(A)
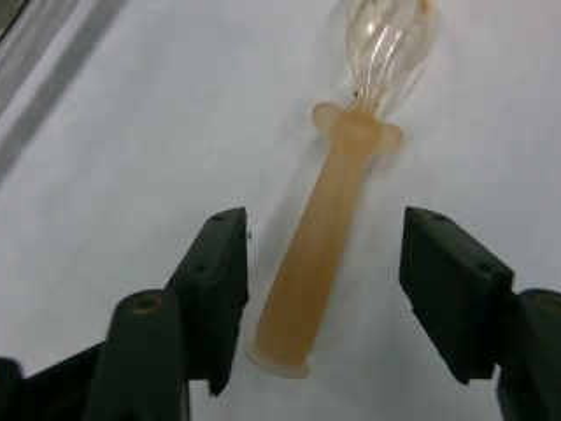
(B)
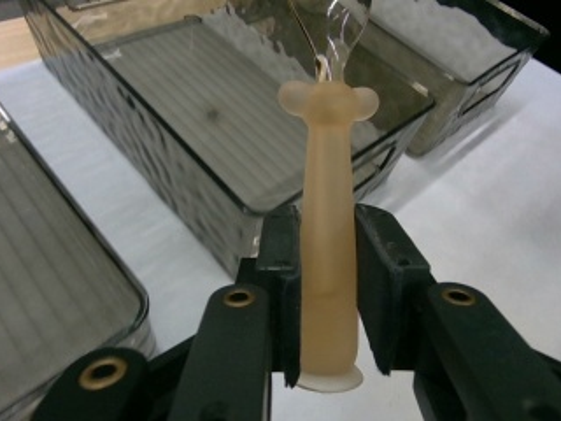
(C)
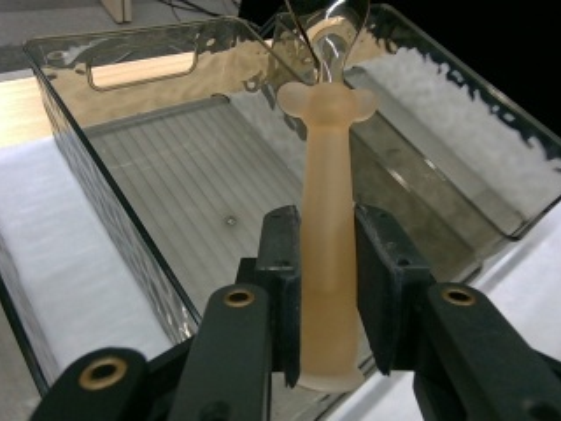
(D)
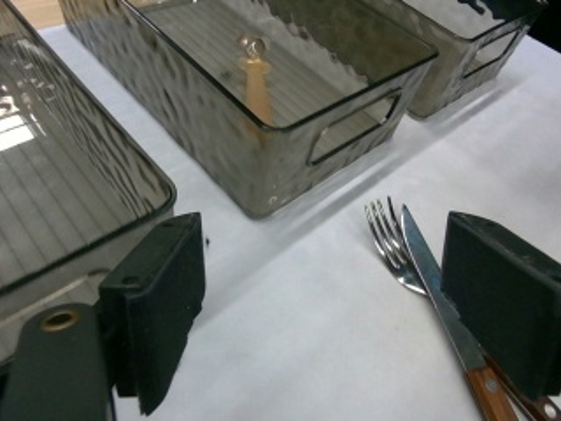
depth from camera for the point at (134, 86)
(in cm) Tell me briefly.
Looks like 27.6 centimetres.
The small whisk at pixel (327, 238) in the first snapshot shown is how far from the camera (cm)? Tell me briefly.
11.5 centimetres or so.
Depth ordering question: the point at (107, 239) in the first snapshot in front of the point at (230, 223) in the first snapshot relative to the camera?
Nope.
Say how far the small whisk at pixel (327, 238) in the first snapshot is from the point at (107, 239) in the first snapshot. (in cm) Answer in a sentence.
That's roughly 7.3 centimetres.
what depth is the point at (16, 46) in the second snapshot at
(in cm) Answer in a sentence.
It's about 31.6 centimetres away.
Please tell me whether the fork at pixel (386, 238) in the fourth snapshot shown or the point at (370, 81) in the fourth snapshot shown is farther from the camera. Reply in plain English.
The point at (370, 81) in the fourth snapshot shown, I'd say.
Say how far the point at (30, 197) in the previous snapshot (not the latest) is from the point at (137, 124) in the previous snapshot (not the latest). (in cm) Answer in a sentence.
It's about 9.6 centimetres.
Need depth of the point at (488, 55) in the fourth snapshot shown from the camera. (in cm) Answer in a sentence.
It's about 32.5 centimetres away.
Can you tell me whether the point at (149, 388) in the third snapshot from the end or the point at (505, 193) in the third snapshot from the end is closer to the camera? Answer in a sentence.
The nearer one is the point at (149, 388) in the third snapshot from the end.
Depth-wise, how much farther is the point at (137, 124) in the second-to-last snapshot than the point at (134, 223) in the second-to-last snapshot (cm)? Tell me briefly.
Around 13.7 centimetres deeper.
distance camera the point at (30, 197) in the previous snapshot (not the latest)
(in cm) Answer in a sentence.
It's roughly 25.3 centimetres from the lens.
